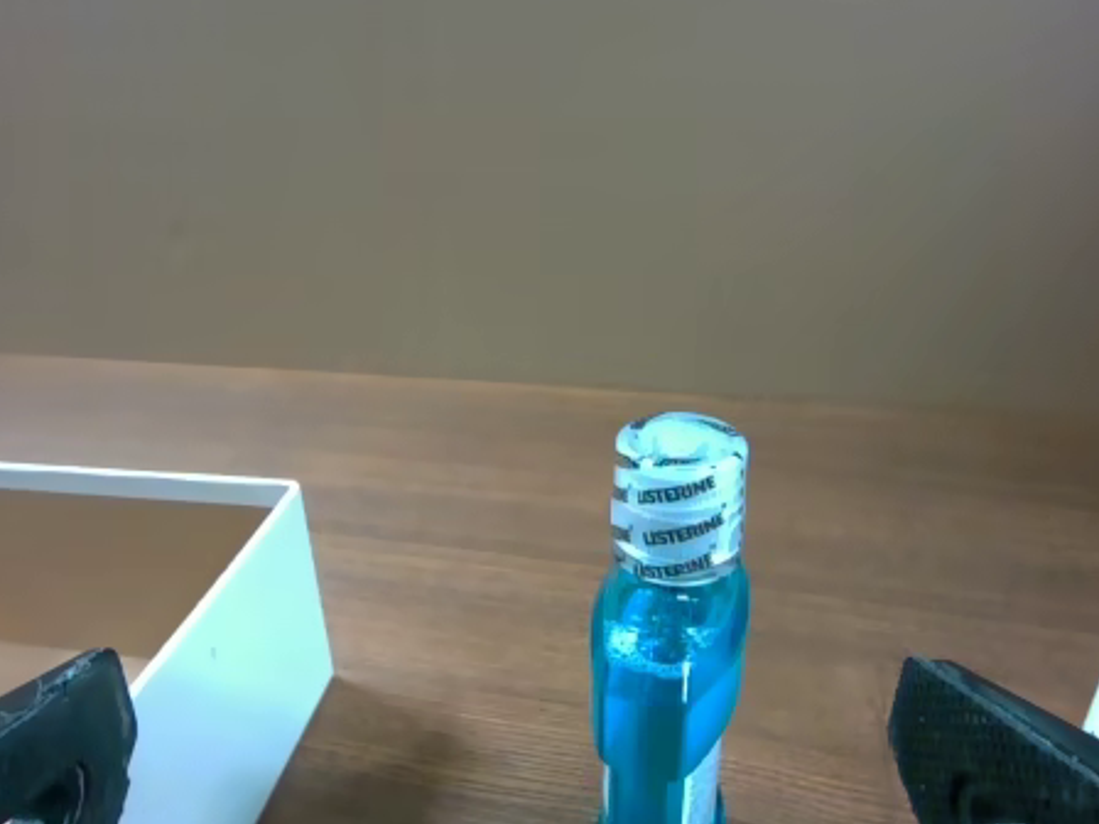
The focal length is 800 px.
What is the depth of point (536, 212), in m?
0.583
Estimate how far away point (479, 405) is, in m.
0.613
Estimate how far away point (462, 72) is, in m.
0.549
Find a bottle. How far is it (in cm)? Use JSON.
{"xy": [668, 633], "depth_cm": 18.4}
